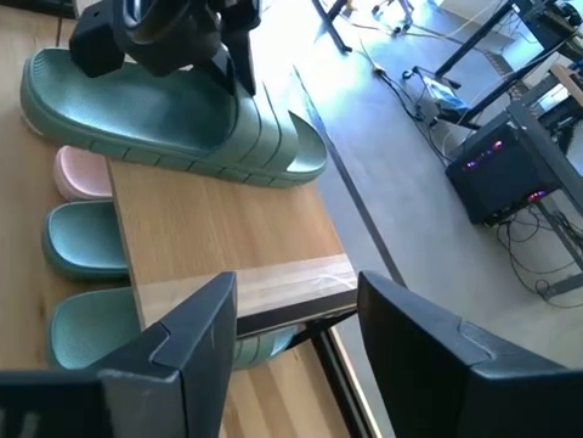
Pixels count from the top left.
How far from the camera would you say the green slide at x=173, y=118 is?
1.0 ft
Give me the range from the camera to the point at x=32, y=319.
1.1 ft
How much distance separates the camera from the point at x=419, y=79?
11.6 ft
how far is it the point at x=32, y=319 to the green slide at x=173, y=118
0.7 ft
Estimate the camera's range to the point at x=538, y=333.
7.9 ft
